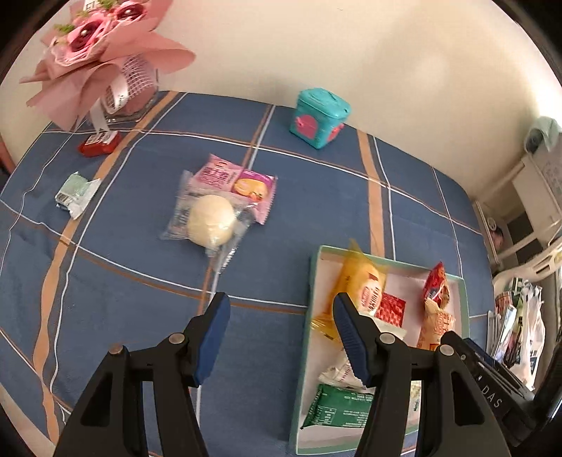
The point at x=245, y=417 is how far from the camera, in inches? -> 6.5 inches.
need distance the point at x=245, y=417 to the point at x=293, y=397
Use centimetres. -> 5.4 centimetres.
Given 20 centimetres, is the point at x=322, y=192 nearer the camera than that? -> No.
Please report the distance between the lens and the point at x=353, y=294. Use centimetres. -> 19.8 centimetres.
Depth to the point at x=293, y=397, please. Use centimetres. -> 18.3 centimetres.
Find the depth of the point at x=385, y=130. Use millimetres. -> 408 millimetres.
